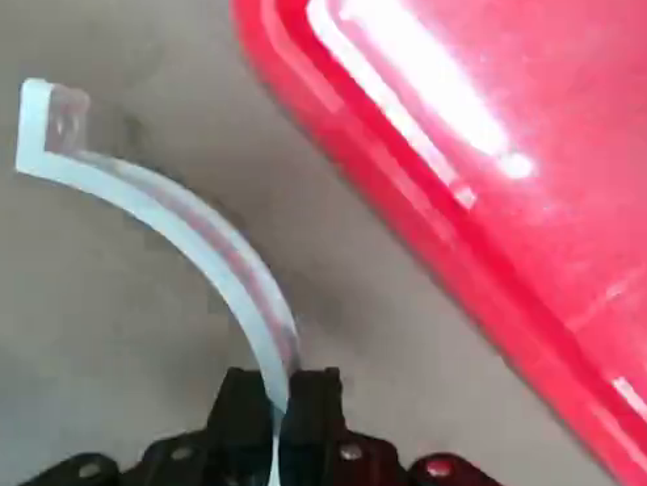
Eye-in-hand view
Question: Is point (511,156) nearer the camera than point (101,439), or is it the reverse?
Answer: point (511,156)

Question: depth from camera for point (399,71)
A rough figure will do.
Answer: approx. 0.19 meters

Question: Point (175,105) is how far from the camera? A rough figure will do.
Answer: approx. 0.20 meters

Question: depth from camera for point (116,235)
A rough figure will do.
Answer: approx. 0.21 meters

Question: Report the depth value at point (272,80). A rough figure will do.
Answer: approx. 0.18 meters

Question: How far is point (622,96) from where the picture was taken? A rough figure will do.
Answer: approx. 0.19 meters

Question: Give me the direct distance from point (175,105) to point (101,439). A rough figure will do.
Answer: approx. 0.16 meters

